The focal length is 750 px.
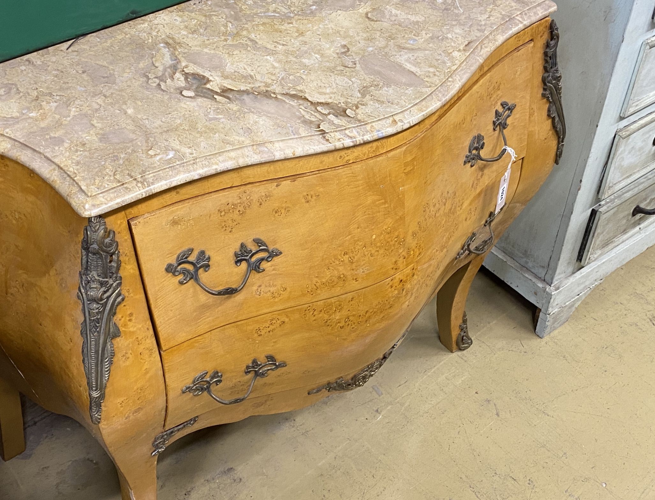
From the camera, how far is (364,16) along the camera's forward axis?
3.67 feet

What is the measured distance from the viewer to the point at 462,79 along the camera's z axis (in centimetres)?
102

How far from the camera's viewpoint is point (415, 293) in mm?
1116

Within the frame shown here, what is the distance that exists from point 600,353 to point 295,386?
924mm

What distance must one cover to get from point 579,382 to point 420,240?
83 cm

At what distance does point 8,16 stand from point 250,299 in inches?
19.5

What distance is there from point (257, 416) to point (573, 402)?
0.69 m

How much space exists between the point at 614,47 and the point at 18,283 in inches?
41.8

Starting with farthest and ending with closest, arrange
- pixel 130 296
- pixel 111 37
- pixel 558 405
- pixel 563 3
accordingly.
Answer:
1. pixel 558 405
2. pixel 563 3
3. pixel 111 37
4. pixel 130 296

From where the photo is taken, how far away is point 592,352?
1.78m

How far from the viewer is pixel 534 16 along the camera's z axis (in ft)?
3.77

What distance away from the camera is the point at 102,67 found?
986 millimetres

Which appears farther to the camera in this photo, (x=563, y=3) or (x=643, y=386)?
(x=643, y=386)

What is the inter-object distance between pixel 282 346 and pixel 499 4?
2.00 feet

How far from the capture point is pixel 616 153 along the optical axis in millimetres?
1524

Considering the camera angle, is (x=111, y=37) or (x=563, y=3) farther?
(x=563, y=3)

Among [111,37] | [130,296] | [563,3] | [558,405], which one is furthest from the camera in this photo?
[558,405]

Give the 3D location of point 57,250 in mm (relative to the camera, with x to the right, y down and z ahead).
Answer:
(-314, 0, 854)

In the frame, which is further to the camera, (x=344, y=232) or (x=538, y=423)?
(x=538, y=423)

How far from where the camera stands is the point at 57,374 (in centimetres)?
92

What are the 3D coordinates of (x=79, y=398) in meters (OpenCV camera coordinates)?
(-0.30, 0.18, 0.89)

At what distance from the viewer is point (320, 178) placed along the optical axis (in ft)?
3.06

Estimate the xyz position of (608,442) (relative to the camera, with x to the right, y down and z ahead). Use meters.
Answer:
(0.58, 0.40, 1.60)
